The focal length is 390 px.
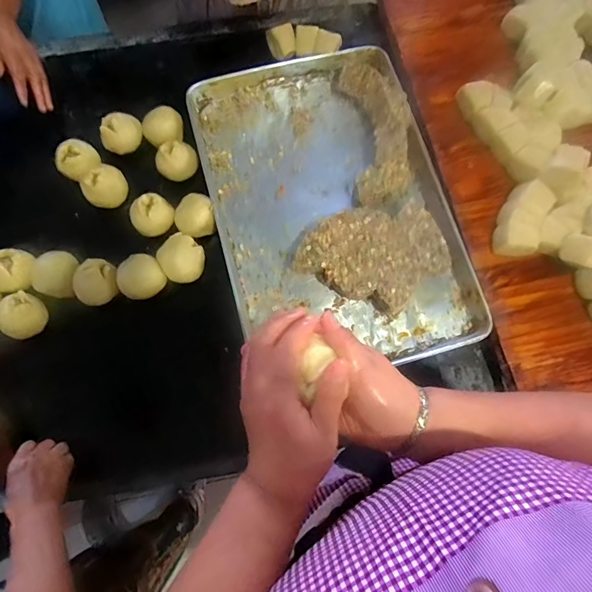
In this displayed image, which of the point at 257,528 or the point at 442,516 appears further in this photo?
the point at 257,528

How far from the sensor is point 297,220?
28.88 inches

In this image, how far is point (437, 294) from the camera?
70.2 centimetres

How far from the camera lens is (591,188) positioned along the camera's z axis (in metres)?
0.668

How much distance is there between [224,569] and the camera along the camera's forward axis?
0.279 metres

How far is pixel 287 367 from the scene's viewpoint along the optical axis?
302mm

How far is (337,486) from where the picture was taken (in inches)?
15.68

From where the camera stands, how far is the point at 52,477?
0.569m

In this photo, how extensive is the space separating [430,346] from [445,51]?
60.9 cm

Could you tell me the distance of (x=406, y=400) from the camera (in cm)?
32.4

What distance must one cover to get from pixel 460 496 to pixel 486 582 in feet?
0.271

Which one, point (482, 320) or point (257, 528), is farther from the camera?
point (482, 320)

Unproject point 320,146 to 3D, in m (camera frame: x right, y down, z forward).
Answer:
(0.048, -0.296, 0.781)

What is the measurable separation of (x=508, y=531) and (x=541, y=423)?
0.444 feet

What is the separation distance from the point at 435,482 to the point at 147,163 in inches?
29.94

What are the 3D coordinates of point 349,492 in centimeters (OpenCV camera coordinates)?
(5.2, 19.4, 38.8)

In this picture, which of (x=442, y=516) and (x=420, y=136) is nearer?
(x=442, y=516)

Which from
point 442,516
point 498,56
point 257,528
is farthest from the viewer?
point 498,56

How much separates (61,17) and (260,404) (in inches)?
41.55

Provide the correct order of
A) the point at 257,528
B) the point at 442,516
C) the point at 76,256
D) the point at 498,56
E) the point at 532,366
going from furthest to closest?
the point at 498,56
the point at 76,256
the point at 532,366
the point at 257,528
the point at 442,516

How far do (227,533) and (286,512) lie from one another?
46 mm

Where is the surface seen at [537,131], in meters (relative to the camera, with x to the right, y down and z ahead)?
(0.432, -0.294, 0.704)

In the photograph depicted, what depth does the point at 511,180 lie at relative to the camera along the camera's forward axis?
0.721 meters
